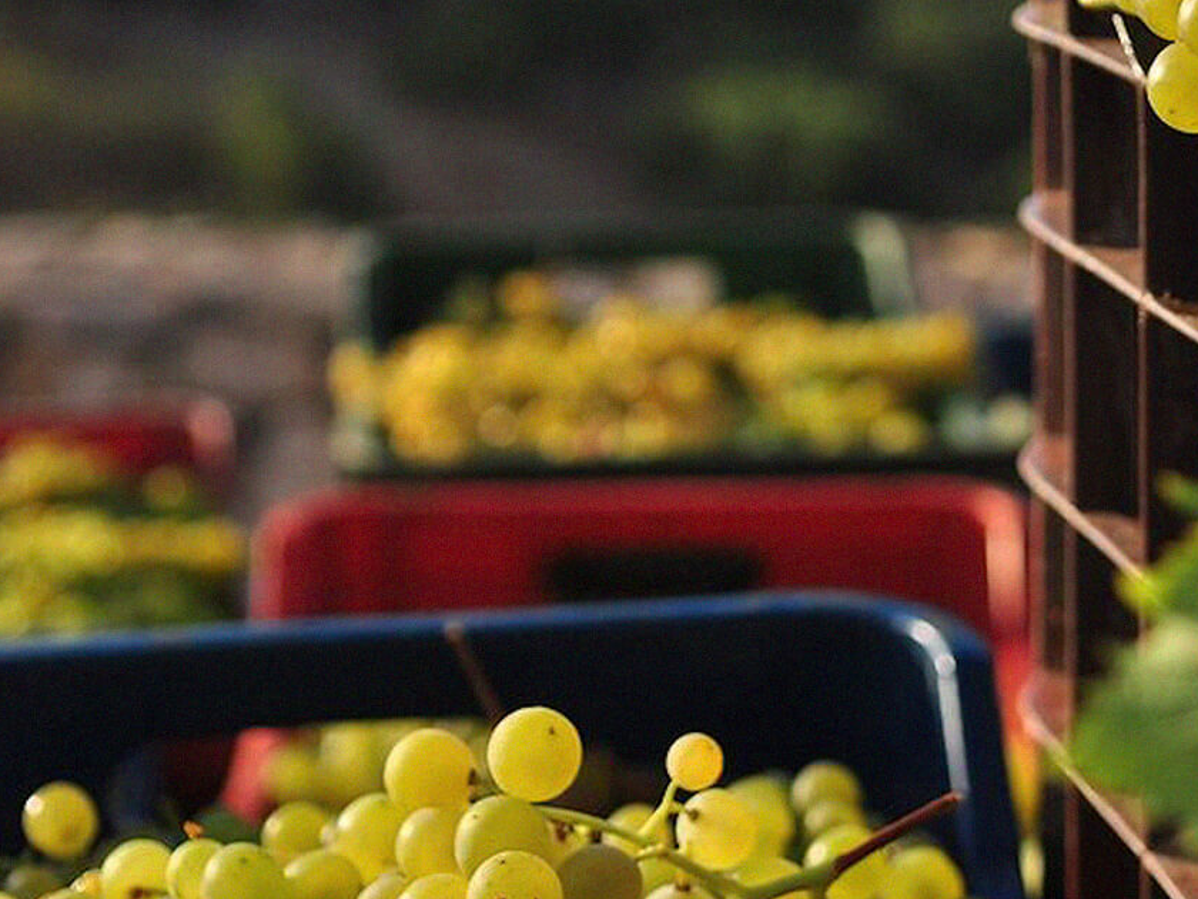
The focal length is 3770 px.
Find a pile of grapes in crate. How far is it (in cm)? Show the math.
Location: (661, 378)
Endpoints: (331, 378), (1020, 408)
Size in the image = sqrt((1020 - 331)^2 + (408 - 378)^2) = 690 px
Real size ≈ 33.3 cm
Depth = focal length * real size / size in the image = 3770 * 33.3 / 690 = 181.9 cm
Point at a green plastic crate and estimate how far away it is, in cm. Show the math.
Location: (651, 246)
Endpoints: (351, 306), (1021, 390)
Size in the image = sqrt((1021 - 351)^2 + (390 - 306)^2) = 675 px
Real size ≈ 36.6 cm
Depth = focal length * real size / size in the image = 3770 * 36.6 / 675 = 204.4 cm
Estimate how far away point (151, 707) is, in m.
1.04
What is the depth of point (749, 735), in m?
1.07
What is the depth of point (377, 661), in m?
1.04
